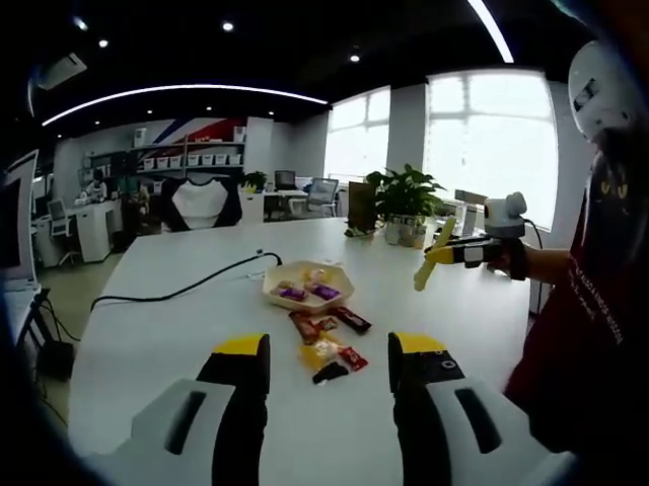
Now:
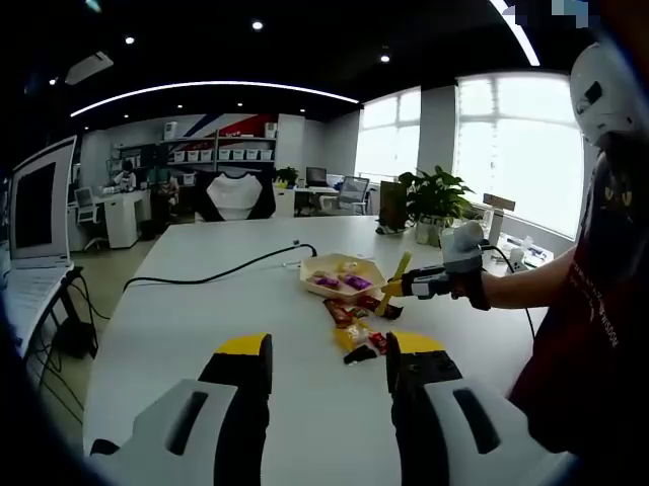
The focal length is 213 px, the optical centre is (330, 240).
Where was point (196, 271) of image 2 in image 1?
[160, 287]
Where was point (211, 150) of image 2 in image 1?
[180, 156]
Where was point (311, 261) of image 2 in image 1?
[276, 271]
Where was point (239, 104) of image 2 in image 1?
[208, 108]
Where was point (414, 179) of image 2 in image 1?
[382, 179]
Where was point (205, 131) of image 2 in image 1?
[174, 136]
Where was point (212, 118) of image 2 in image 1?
[181, 124]
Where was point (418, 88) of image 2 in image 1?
[387, 87]
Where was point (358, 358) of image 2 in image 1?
[328, 377]
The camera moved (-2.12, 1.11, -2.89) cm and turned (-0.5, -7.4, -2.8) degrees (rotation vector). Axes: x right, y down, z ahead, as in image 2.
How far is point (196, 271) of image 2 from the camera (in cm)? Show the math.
Match in image 1: (160, 287)
Lens distortion: too large to triangulate
Estimated depth ≈ 47.9 cm
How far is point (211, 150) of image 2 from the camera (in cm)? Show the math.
Match in image 1: (180, 156)
Lens distortion: too large to triangulate
Estimated depth ≈ 392.9 cm
